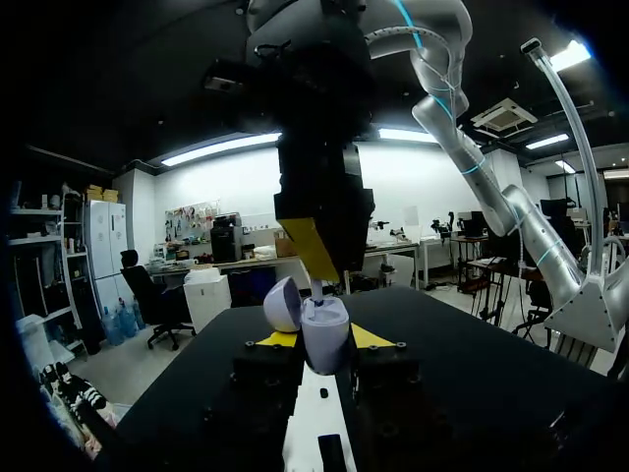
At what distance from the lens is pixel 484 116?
2.077m

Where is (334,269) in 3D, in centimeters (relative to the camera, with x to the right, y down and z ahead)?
(0.3, 1.1, 9.9)

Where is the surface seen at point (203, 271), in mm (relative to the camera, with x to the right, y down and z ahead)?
(-1364, 264, 1961)

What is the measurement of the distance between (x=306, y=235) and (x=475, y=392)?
305 millimetres

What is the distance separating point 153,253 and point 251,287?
2076mm

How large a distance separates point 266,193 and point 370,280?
2.042 metres

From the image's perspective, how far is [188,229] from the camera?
2.903 metres

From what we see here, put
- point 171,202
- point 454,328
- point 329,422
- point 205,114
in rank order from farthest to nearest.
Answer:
point 171,202, point 205,114, point 454,328, point 329,422

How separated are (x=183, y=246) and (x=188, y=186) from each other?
1.045m

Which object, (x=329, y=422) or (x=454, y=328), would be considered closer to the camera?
(x=329, y=422)

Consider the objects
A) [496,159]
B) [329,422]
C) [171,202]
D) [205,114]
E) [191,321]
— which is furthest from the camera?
[496,159]

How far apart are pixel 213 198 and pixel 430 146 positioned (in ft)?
13.357

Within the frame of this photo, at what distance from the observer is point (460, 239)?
7.442 feet

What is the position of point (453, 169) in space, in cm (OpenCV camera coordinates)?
(249.3, -156.4, 340.8)

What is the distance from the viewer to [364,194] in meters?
0.116

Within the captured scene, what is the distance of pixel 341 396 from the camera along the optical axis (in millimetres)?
239

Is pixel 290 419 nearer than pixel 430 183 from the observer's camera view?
Yes

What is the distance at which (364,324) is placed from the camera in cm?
47.5

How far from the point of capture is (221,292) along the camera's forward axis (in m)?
1.987

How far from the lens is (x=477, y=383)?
19.2 cm

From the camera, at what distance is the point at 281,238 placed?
2.422 meters

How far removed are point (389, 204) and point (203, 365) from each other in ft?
10.973

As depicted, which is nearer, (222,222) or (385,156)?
(222,222)
